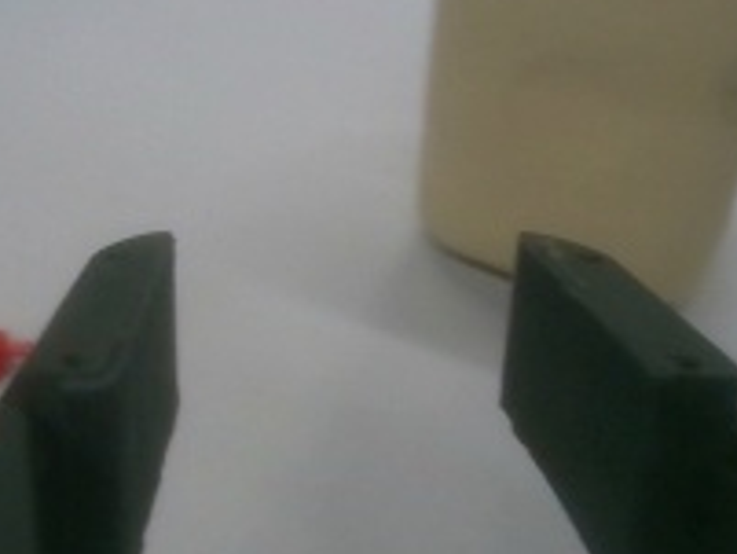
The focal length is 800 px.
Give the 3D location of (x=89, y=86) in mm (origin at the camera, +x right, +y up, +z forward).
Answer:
(-117, 80, 319)

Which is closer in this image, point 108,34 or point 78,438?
point 78,438

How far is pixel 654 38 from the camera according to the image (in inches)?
6.95

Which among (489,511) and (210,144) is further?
(210,144)

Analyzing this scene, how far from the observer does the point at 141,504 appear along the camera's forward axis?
7.6 cm

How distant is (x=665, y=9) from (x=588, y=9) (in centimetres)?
1.5

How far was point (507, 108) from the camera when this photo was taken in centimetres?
20.3

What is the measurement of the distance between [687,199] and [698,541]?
5.54 inches

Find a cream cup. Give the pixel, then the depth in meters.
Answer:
(643, 34), 0.176 meters

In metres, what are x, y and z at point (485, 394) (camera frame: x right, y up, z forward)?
(0.030, -0.030, 0.216)

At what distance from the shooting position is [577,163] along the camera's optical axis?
20.5 centimetres

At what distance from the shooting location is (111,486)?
6.9 centimetres

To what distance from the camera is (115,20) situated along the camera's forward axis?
36.4cm

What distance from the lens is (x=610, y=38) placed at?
180 mm

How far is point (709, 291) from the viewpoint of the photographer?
9.73 inches

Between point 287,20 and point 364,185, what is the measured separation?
13.1 cm

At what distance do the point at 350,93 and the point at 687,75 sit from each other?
0.537 ft

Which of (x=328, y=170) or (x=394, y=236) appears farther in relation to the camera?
(x=328, y=170)
